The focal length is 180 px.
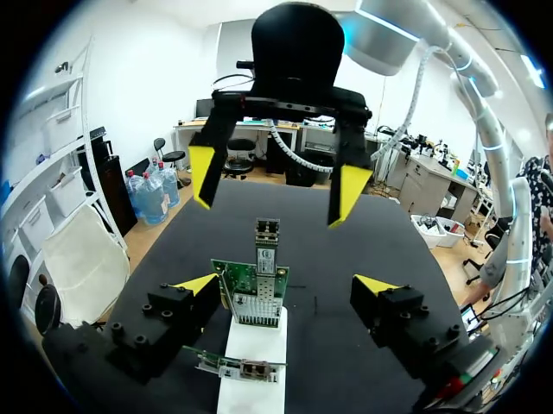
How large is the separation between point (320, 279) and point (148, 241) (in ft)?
5.269

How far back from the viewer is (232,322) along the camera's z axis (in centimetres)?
21.7

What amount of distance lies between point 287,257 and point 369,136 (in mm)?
2383

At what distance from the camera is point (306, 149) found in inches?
96.16

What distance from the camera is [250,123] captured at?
6.996 ft

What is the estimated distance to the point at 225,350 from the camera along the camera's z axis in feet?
0.587

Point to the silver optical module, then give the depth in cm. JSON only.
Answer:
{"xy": [269, 246], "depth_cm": 13.1}

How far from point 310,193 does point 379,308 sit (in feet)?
1.658

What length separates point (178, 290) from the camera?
0.227ft

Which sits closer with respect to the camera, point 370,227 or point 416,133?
point 370,227

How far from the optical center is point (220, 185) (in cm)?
56.2

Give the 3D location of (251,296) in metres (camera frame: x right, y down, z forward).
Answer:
(-0.032, 0.084, 0.162)

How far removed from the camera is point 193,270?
29.0 cm

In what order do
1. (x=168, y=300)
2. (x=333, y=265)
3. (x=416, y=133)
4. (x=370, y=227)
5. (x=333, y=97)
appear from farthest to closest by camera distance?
(x=416, y=133)
(x=370, y=227)
(x=333, y=265)
(x=333, y=97)
(x=168, y=300)

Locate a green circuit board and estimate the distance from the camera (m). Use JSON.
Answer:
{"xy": [251, 296], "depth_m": 0.162}

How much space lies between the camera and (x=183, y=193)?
77.61 inches

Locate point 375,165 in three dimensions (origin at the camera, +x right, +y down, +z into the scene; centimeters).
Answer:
(130.6, -66.2, 233.7)

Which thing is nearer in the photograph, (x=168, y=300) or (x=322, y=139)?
(x=168, y=300)

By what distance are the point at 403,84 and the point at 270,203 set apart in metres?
3.164
